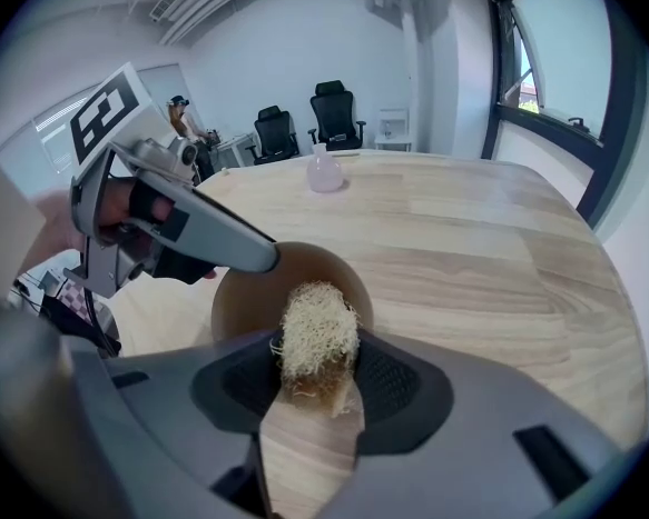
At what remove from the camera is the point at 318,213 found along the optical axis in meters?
0.291

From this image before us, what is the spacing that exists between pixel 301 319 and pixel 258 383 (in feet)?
0.139

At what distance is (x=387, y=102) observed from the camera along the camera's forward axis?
4.792 feet

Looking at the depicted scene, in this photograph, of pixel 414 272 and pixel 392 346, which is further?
pixel 414 272

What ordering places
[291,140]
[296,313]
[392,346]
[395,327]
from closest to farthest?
1. [392,346]
2. [296,313]
3. [395,327]
4. [291,140]

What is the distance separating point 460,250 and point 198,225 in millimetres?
269

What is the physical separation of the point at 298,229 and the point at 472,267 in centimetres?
25.2

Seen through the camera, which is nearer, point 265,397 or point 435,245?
point 265,397

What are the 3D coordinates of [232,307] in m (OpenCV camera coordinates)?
(-0.069, 0.037, 0.115)

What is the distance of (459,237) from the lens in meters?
0.198

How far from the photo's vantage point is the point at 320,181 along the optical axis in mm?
328

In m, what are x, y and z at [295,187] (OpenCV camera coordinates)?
(-0.071, -0.178, 0.387)

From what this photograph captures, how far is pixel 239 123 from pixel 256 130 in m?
0.462

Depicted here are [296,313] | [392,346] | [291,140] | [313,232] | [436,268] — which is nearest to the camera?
[392,346]

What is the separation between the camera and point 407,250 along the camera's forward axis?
20.2cm

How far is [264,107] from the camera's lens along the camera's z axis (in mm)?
1759

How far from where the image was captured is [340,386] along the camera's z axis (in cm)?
8.4

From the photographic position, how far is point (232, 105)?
1750 mm

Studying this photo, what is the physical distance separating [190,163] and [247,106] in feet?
9.467

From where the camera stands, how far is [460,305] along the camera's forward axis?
0.146 metres

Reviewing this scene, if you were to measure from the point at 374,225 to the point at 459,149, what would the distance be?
53.62 inches

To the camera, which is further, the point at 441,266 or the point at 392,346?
the point at 441,266

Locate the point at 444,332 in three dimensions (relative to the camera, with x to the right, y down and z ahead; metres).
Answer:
(0.114, 0.071, 0.135)
